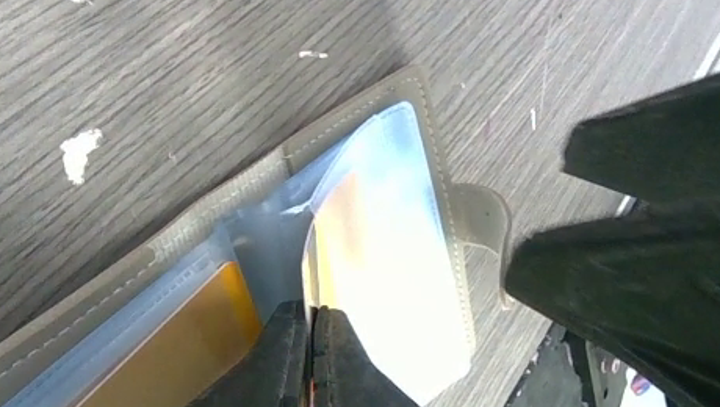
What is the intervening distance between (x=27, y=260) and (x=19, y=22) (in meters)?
0.040

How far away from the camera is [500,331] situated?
0.873 feet

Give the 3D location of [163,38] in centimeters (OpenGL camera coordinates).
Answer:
(-3.9, 3.2, -13.2)

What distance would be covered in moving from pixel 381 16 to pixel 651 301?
0.102m

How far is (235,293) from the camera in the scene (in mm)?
149

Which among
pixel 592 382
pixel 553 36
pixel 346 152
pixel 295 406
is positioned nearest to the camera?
pixel 295 406

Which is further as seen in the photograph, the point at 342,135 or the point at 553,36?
the point at 553,36

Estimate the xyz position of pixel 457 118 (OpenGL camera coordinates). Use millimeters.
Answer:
(31, 27, -221)

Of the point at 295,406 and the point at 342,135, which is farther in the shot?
the point at 342,135

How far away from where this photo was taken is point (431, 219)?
0.212 meters

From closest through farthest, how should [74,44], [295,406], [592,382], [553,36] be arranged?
[295,406], [74,44], [553,36], [592,382]

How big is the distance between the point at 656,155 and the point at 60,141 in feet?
0.444

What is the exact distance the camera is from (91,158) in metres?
0.122

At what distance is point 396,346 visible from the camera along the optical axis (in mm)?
204

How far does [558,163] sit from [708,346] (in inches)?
6.65

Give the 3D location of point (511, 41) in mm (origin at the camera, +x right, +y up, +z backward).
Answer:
(52, 56, -242)

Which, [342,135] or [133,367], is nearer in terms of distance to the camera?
[133,367]

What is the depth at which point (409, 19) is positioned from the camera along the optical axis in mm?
194

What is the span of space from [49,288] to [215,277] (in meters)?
0.036

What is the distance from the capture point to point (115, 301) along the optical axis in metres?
0.128

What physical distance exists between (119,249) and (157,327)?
0.018m

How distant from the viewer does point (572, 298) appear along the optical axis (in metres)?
0.132

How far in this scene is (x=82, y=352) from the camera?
0.404ft
